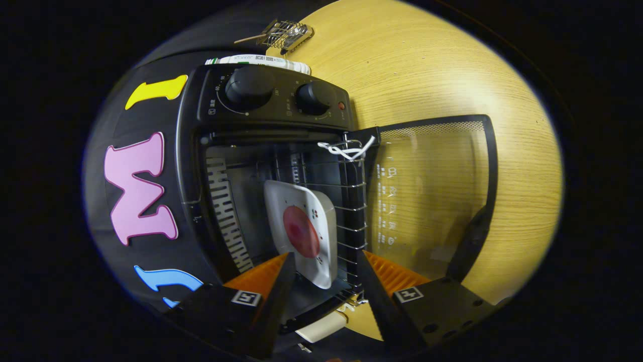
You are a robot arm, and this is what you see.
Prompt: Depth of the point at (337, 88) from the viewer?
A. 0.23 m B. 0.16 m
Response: B. 0.16 m

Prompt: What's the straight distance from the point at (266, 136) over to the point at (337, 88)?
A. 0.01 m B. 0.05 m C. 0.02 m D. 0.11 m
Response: D. 0.11 m

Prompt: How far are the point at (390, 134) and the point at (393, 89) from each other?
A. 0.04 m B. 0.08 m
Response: B. 0.08 m

